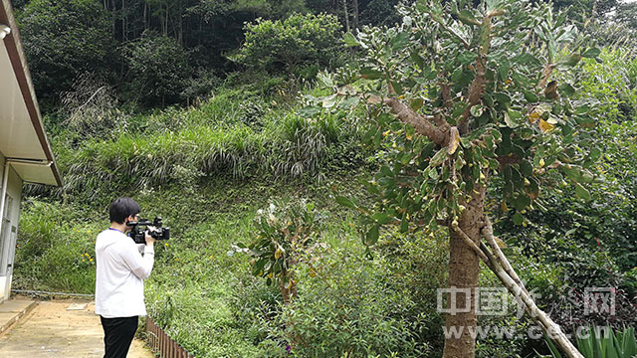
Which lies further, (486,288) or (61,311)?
(61,311)

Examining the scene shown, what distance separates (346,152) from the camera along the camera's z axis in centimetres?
871

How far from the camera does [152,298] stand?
5.07 metres

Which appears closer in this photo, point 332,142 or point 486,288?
point 486,288

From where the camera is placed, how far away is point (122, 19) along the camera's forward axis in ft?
53.7

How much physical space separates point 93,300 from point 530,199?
6487 millimetres

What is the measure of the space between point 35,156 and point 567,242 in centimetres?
581

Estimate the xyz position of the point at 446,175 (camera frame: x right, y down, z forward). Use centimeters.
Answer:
(65, -2, 223)

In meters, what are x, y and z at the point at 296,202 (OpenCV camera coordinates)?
(-0.23, 0.24, 4.56)

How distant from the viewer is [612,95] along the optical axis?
4469mm

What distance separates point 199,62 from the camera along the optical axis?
15.6 metres

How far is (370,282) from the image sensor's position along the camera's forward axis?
320cm

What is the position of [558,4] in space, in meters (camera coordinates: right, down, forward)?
(8.65, -6.28, 15.80)

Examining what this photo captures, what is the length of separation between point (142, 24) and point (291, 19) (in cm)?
790

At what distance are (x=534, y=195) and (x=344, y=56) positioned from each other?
10841 millimetres

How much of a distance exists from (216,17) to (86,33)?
4351 mm

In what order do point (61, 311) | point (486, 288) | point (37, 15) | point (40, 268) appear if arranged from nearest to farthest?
point (486, 288)
point (61, 311)
point (40, 268)
point (37, 15)

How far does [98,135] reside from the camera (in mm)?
11625

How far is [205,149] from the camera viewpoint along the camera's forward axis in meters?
9.37

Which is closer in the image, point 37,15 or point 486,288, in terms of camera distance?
point 486,288

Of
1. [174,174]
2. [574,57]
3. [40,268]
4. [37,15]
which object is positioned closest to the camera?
[574,57]

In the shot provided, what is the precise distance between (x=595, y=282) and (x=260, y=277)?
3.13 m

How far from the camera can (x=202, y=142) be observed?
9.55 m
